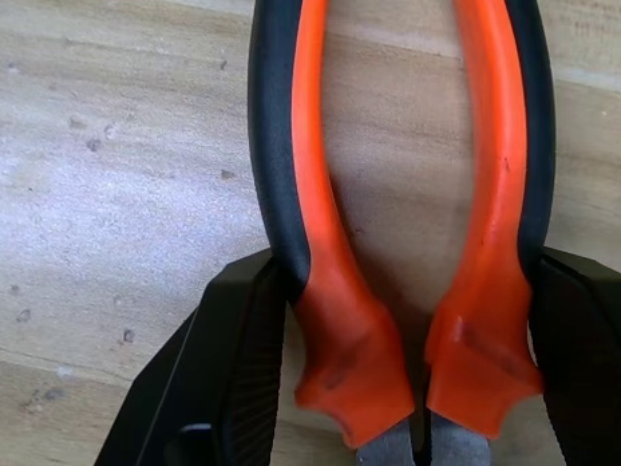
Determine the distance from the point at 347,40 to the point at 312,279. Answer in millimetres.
roughly 55 millimetres

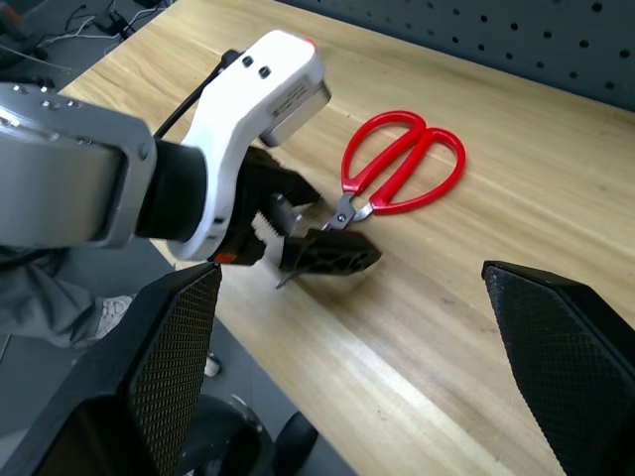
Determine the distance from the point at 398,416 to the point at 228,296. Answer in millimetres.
roughly 142 millimetres

